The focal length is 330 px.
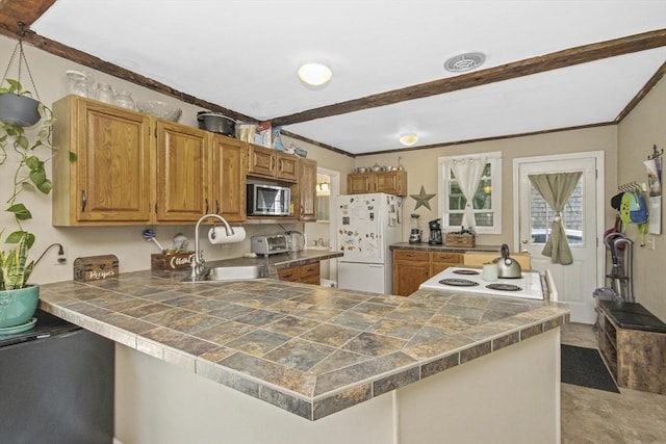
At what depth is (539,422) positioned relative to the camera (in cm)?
152

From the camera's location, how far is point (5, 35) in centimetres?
196

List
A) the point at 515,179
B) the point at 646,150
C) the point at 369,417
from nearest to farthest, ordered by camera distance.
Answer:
the point at 369,417
the point at 646,150
the point at 515,179

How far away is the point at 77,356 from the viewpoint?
66.8 inches

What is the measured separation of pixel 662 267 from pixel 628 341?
684 mm

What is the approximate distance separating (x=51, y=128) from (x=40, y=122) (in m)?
0.06

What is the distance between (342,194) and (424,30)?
3396 mm

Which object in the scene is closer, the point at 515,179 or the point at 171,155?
the point at 171,155

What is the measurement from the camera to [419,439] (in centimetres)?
108

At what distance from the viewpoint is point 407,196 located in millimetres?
5352

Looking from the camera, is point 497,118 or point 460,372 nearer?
point 460,372

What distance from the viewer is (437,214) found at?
509 cm

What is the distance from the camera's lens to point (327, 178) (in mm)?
5754

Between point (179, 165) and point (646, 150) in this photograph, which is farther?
point (646, 150)

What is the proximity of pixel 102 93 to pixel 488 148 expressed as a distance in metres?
4.52

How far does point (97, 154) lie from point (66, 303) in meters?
0.95

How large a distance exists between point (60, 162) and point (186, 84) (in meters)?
1.18

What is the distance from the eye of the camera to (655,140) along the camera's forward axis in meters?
2.85

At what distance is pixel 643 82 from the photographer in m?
2.81

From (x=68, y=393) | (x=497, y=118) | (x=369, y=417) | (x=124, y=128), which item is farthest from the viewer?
(x=497, y=118)

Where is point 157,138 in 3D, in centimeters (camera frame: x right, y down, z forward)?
(-127, -60, 241)

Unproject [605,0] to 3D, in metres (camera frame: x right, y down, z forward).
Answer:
(1.45, -1.18, 1.77)

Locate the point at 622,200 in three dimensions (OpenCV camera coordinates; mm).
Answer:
(2995, -226, 3436)
